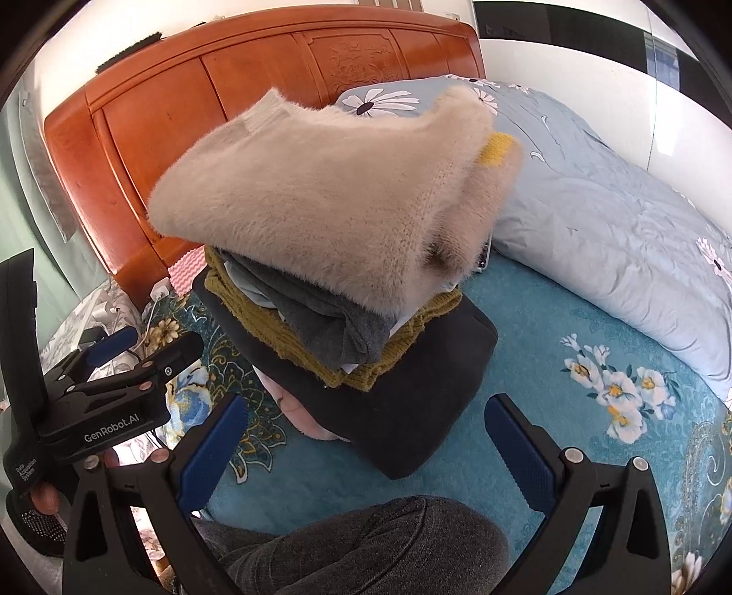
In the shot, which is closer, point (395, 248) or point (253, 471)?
point (395, 248)

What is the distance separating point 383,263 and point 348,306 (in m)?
0.070

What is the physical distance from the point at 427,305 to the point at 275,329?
149 millimetres

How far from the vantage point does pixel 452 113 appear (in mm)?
136

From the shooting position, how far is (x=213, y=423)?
3.09 inches

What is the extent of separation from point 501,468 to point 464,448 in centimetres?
5.1

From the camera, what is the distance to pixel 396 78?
26.21 inches

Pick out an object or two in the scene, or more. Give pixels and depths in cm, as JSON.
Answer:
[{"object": "pale blue floral quilt", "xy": [595, 206], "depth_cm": 48.0}, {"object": "teal floral blanket", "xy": [568, 404], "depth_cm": 27.0}]

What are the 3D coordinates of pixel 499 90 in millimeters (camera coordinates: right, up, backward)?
(471, 783, -661)

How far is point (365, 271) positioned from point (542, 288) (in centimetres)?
39.1

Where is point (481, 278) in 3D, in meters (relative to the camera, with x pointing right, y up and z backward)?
(0.184, 0.056, -0.416)

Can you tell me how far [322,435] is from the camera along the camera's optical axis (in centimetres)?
27.5

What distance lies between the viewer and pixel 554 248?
36.9cm

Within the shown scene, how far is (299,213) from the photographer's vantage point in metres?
0.125

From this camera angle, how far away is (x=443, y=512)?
0.164 m

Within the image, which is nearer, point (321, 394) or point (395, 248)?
point (395, 248)

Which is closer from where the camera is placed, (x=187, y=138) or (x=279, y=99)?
(x=279, y=99)

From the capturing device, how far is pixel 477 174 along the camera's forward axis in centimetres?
13.7
